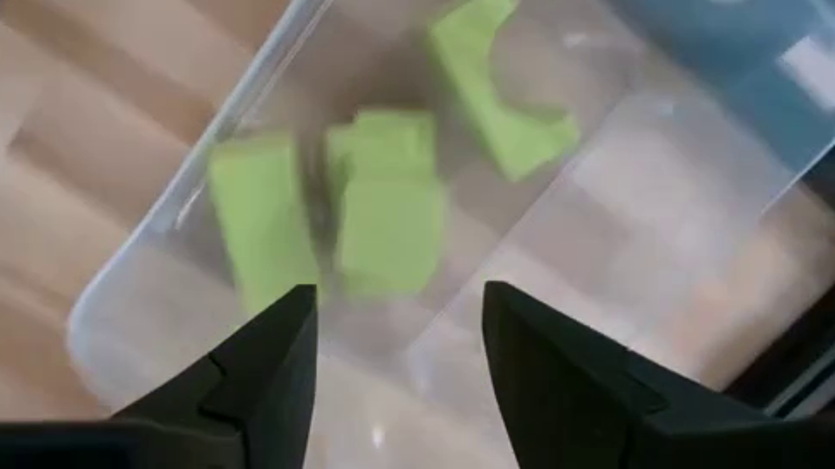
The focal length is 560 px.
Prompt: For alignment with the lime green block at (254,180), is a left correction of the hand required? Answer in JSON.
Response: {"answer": true}

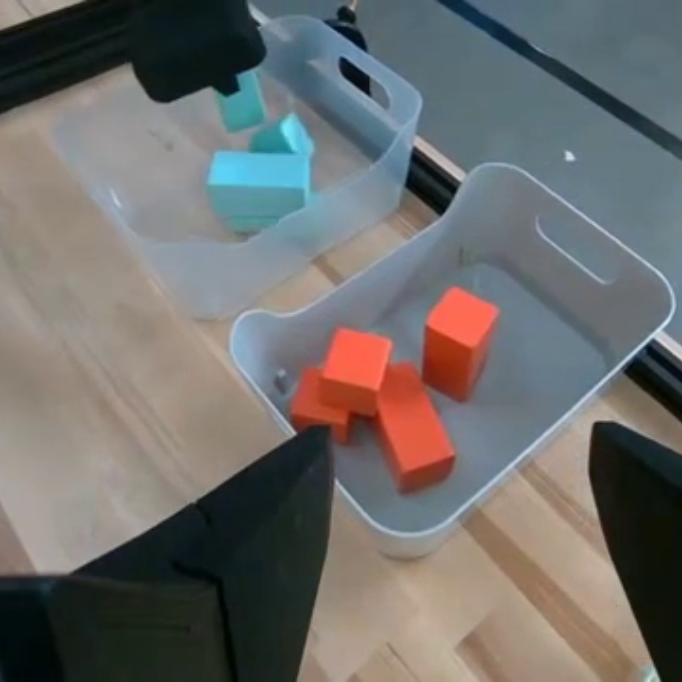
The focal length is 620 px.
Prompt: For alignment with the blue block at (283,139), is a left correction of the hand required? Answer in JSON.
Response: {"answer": true}

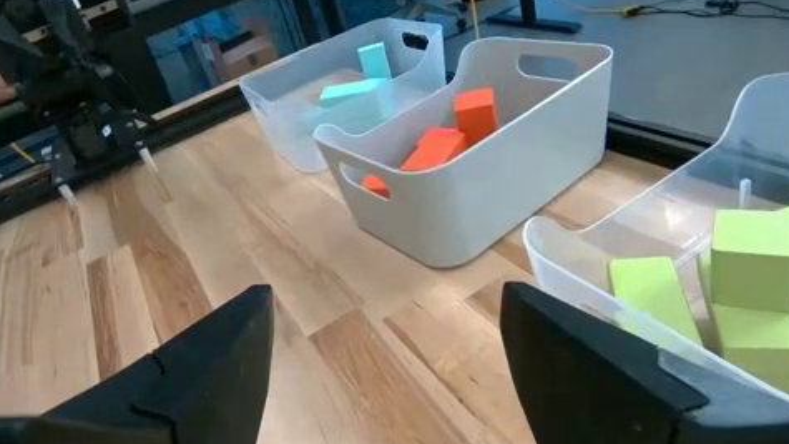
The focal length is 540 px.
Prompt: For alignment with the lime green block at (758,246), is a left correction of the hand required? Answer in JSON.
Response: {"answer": false}

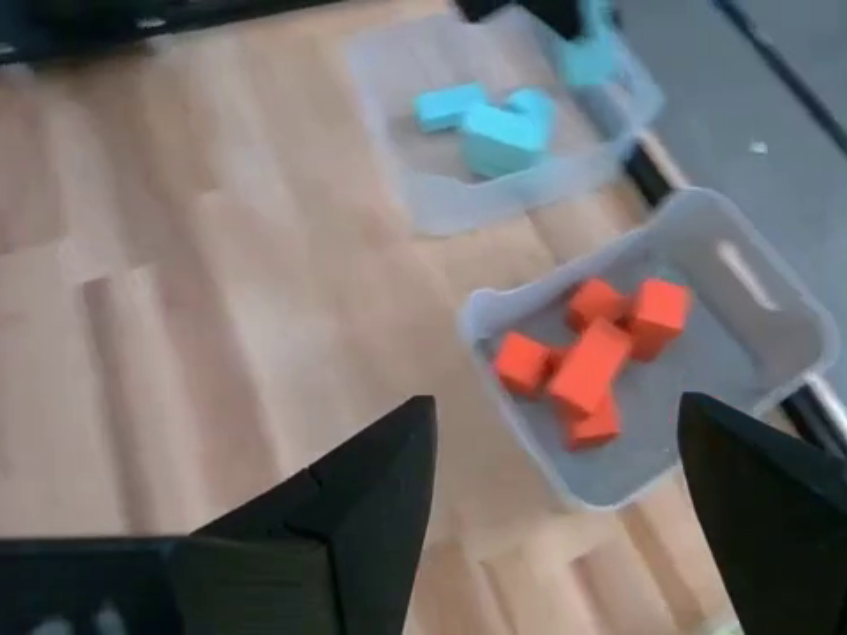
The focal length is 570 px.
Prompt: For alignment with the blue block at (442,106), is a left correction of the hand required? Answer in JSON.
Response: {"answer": true}

